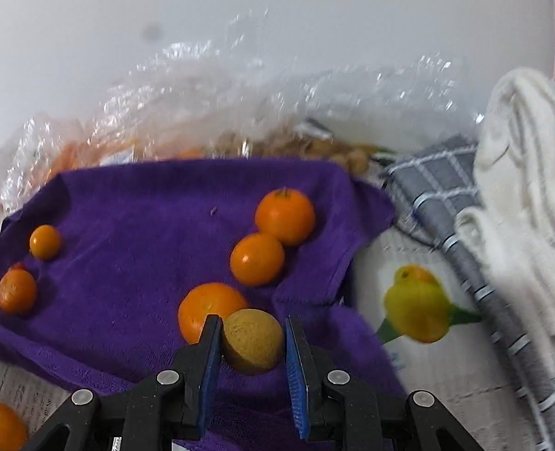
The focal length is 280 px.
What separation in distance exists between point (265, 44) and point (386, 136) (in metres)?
0.154

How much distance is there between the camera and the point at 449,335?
14.7 centimetres

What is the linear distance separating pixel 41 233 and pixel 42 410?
0.157m

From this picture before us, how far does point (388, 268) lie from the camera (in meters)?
0.193

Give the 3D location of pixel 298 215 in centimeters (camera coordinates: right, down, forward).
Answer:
(1.4, -0.7, 19.0)

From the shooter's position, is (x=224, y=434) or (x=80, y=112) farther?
(x=80, y=112)

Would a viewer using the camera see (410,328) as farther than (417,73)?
No

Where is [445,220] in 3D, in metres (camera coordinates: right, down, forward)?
(0.123, -0.006, 0.182)

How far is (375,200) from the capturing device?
226 millimetres

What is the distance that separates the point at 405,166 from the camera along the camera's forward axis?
22.6 cm

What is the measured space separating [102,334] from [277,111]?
22.2 cm

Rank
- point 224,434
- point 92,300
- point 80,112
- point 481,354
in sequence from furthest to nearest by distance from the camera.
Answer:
point 80,112, point 92,300, point 481,354, point 224,434

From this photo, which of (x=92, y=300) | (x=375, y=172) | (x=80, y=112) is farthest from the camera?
(x=80, y=112)

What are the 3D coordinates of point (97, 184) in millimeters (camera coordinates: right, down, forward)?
(-196, -50, 266)

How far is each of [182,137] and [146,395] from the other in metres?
0.257

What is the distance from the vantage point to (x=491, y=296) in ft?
0.445

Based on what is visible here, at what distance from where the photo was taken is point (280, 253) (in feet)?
0.571

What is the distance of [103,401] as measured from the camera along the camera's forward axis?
5.6cm

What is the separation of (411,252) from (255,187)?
0.140 m

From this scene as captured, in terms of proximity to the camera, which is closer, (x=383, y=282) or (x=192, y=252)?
(x=383, y=282)

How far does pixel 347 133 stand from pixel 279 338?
0.237 m

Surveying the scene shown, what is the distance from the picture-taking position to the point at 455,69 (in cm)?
20.2

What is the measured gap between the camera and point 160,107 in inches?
11.19
